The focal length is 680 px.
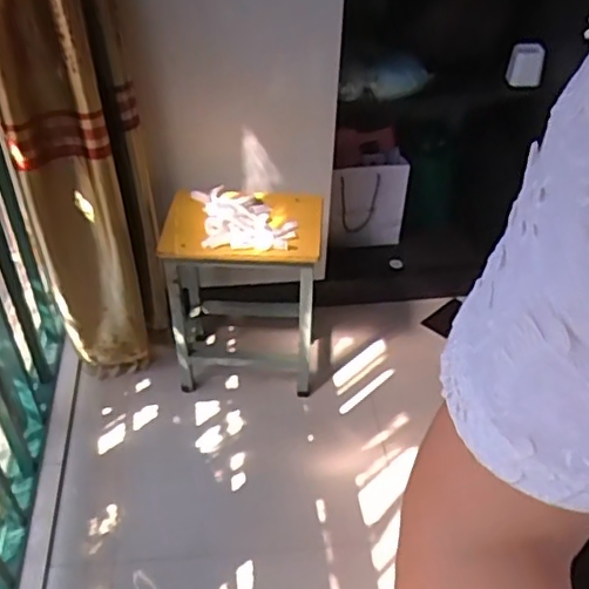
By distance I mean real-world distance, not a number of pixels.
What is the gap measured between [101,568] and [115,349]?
50.9cm

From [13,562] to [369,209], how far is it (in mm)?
1148

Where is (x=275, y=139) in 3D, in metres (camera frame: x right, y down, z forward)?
(-0.047, -0.354, 1.619)

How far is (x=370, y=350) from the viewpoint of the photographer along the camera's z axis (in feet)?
5.659

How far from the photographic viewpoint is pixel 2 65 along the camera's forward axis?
115.0cm

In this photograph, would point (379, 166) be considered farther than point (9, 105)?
Yes

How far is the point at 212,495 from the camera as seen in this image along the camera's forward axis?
1.425 meters

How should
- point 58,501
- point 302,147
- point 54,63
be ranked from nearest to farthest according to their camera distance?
point 54,63, point 58,501, point 302,147

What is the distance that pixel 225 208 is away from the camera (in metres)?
1.398

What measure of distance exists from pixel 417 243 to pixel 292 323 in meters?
0.379

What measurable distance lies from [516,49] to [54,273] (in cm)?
117.5

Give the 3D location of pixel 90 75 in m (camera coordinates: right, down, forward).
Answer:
(-0.359, -0.380, 1.223)

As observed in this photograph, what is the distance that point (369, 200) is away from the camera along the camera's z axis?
5.746 feet

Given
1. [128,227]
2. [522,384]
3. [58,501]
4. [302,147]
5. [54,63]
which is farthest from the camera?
[302,147]

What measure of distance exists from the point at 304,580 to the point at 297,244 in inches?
25.75

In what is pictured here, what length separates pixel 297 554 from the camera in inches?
50.94

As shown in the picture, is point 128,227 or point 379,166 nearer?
point 128,227

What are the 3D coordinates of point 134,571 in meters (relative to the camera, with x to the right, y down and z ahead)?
(-0.327, 0.567, 1.323)

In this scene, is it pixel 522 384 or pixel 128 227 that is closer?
pixel 522 384

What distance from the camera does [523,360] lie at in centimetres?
23.5

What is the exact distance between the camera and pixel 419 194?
5.834 ft

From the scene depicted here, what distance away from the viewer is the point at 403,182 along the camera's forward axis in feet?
5.787

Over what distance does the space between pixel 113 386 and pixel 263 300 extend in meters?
0.428
